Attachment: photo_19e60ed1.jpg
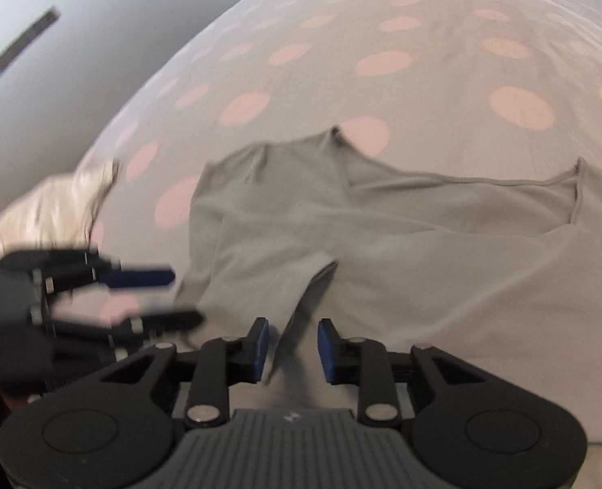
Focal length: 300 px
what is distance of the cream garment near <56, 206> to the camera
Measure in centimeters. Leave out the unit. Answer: 38.8
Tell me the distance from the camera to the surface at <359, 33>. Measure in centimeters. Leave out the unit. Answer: 35.1
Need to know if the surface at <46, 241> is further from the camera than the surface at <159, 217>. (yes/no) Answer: Yes
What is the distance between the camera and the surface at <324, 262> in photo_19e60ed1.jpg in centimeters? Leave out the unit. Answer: 18.4
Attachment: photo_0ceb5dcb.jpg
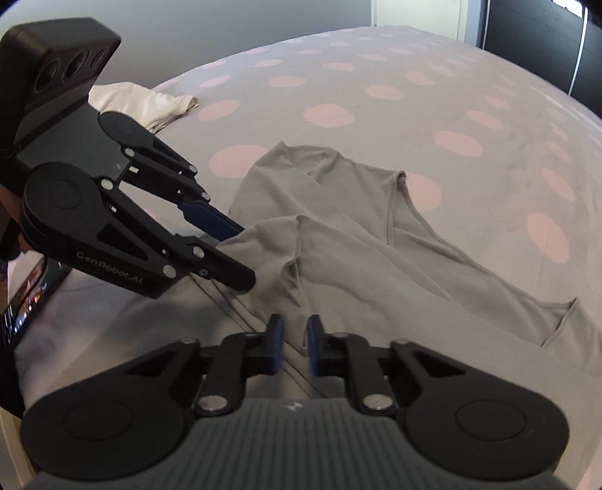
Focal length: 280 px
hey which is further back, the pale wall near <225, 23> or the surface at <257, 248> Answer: pale wall near <225, 23>
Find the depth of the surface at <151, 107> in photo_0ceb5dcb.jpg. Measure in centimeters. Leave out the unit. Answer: 42.1
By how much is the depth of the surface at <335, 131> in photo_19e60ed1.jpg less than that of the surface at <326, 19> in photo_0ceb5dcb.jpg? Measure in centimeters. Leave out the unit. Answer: 128.5
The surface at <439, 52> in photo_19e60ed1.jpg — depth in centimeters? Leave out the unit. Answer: 27.7
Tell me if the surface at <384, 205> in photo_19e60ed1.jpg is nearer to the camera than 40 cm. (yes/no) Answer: Yes
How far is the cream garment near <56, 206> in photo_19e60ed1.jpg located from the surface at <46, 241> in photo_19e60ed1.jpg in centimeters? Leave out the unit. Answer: 7.4
